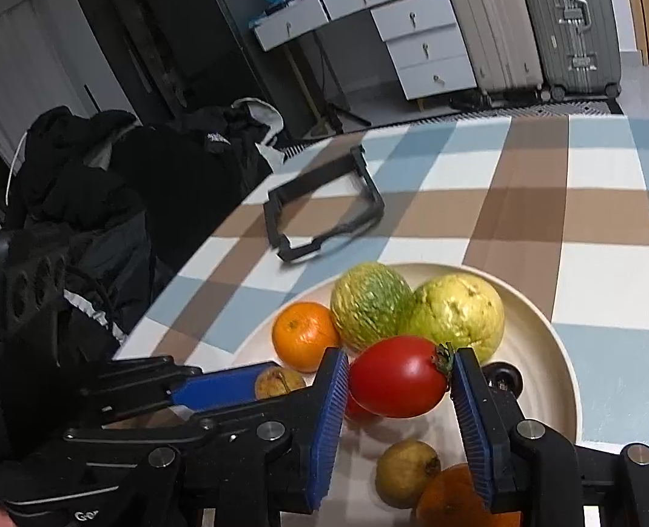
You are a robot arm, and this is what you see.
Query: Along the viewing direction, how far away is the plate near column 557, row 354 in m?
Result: 0.129 m
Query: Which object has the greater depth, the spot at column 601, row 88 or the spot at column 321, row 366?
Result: the spot at column 601, row 88
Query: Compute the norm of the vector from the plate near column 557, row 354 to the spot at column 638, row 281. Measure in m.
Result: 0.085 m
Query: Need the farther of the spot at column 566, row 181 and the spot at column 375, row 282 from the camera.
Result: the spot at column 566, row 181
